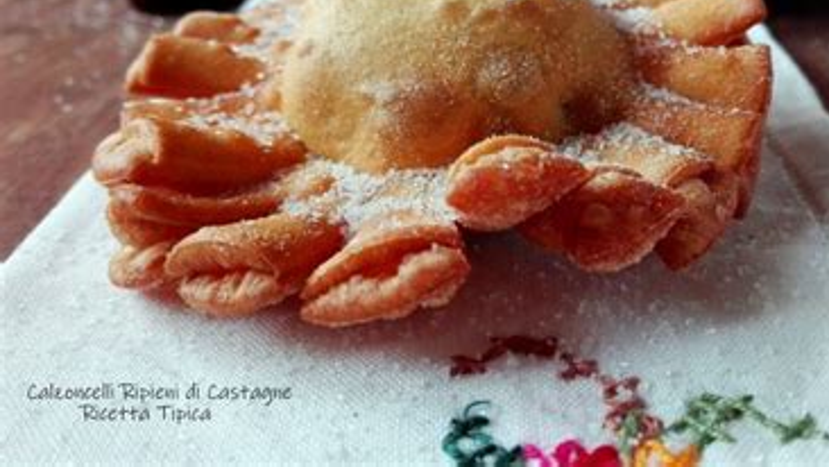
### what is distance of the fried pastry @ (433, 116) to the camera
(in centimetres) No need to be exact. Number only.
29

